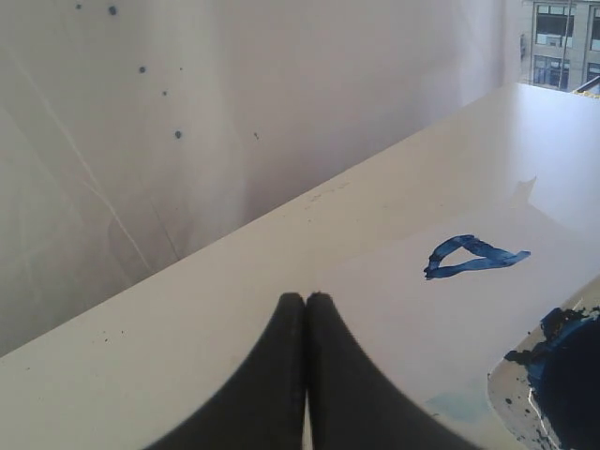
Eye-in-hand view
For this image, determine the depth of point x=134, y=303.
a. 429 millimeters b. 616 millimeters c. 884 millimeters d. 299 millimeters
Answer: b. 616 millimeters
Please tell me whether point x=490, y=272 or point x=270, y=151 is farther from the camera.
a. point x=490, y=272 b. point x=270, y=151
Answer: b. point x=270, y=151
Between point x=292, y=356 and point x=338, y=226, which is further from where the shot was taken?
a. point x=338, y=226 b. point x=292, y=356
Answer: a. point x=338, y=226
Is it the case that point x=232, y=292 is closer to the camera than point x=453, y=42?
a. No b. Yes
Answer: b. Yes
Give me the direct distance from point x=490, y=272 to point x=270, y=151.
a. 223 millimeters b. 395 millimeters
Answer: b. 395 millimeters
